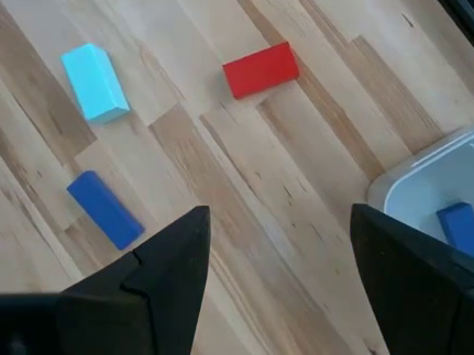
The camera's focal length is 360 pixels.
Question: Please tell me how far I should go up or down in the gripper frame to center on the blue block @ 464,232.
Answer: 4.3 in down in the wrist view.

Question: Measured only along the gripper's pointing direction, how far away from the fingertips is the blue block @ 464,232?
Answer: Approx. 6.4 in.

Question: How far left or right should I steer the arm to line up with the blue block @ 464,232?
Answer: Best guess: 6.7 in to the right.

